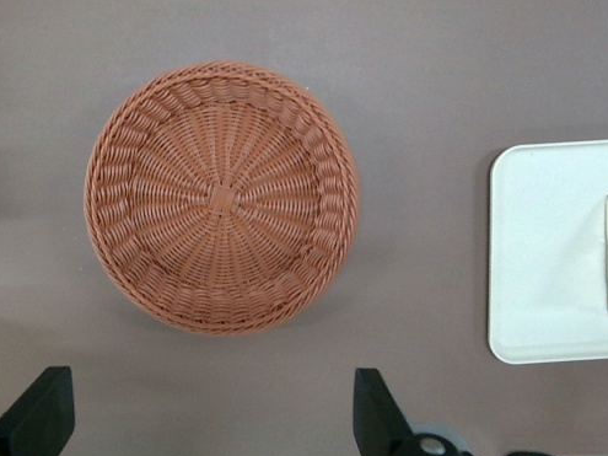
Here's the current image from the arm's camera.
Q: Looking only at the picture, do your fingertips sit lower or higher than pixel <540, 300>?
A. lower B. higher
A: A. lower
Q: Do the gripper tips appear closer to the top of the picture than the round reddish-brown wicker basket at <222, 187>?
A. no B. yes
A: A. no
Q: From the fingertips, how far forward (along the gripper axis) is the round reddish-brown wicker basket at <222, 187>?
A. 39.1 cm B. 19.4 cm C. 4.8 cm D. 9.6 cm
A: A. 39.1 cm
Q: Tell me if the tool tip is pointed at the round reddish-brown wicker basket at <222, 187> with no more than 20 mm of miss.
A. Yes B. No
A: B. No
